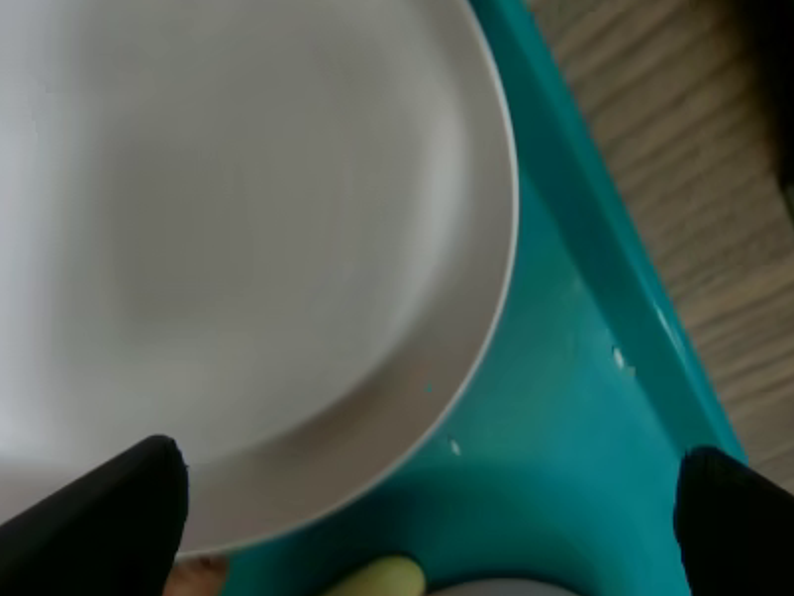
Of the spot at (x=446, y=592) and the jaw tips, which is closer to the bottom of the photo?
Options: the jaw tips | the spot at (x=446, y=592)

the spot at (x=446, y=592)

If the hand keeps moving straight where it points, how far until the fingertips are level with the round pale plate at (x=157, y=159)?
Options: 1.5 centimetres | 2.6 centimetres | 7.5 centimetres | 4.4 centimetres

7.5 centimetres

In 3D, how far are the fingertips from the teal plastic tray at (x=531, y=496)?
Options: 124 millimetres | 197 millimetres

124 millimetres

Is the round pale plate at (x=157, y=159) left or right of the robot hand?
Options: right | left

left

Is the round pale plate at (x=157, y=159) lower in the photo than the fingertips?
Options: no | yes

no

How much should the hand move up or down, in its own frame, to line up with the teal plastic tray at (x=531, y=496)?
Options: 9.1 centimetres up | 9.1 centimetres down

9.1 centimetres down

